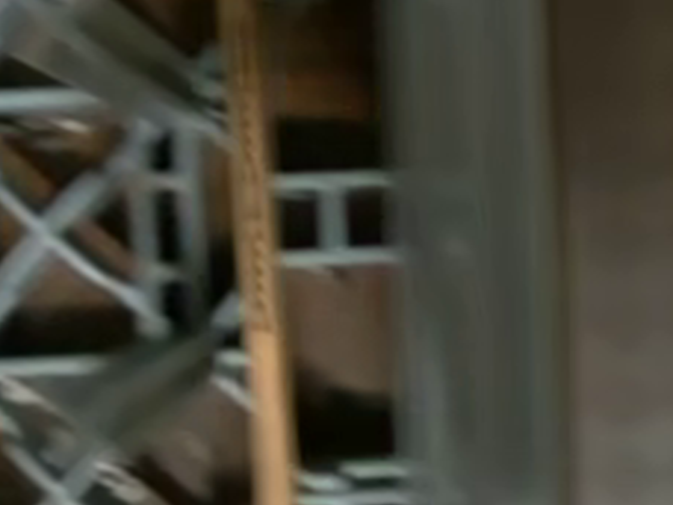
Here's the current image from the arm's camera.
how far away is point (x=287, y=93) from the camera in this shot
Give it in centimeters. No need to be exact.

21 centimeters from the camera.

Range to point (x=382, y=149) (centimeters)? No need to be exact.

Close to 21 centimeters.

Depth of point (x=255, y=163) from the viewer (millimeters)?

Depth: 201 millimeters.

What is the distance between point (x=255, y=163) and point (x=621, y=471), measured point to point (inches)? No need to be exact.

My estimate is 4 inches.

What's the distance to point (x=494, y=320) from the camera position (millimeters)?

About 119 millimeters from the camera.

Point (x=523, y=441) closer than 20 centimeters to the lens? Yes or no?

Yes.

